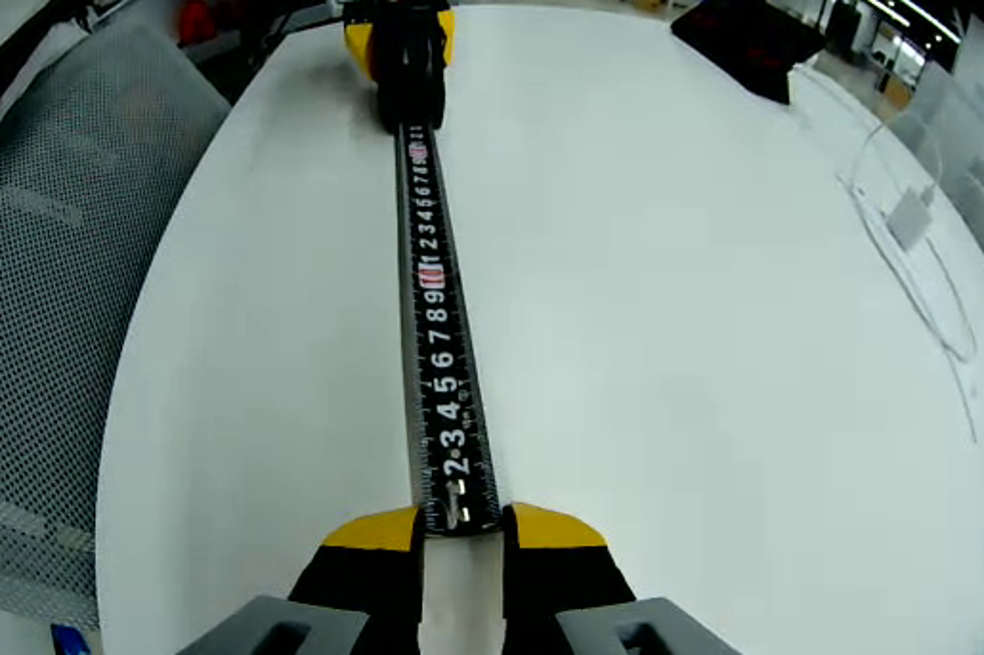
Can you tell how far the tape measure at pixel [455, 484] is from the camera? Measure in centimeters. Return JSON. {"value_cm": 12.0}
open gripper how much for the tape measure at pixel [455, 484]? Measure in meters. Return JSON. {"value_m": 0.026}
